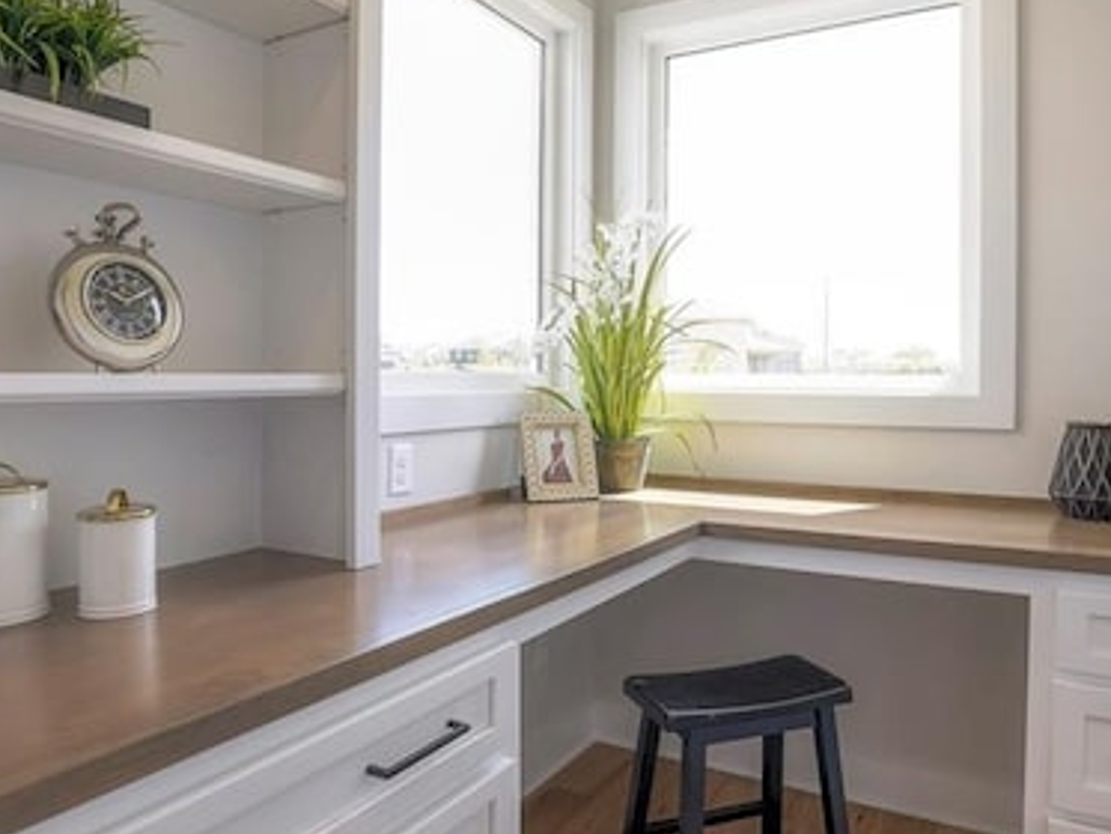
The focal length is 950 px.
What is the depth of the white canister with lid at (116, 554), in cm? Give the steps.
Edge pixels: (117, 488), (116, 619)
True size ≈ 17.5 cm
Size in pixels = sqrt((117 - 116)^2 + (619 - 488)^2) = 131 px
Distance from the camera = focal length * true size / size in pixels = 950 * 17.5 / 131 = 126.9 cm
